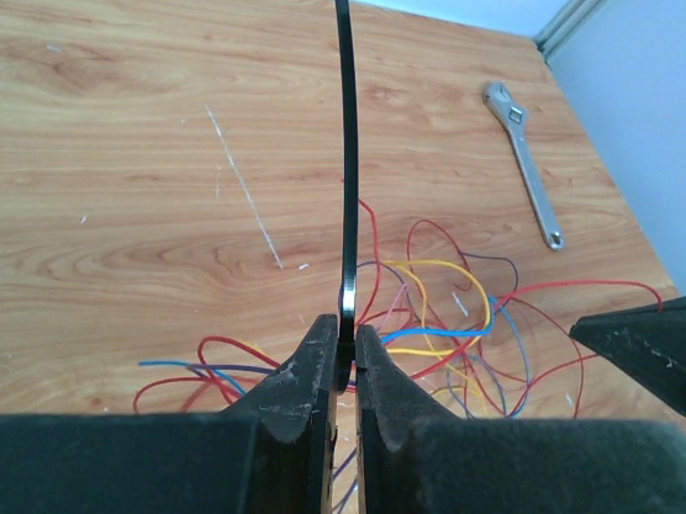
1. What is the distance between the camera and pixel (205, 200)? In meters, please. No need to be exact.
0.39
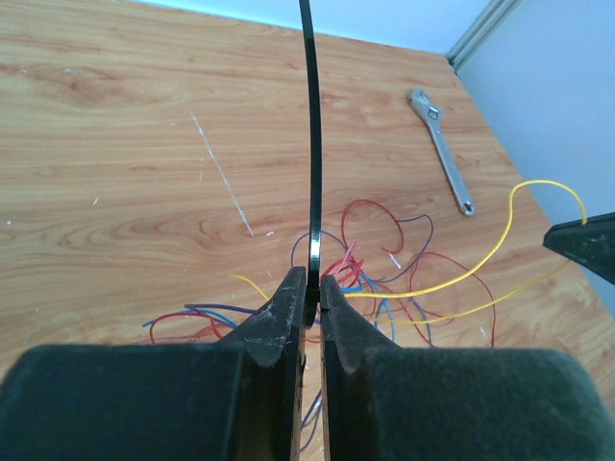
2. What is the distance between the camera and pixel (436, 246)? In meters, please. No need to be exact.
0.50
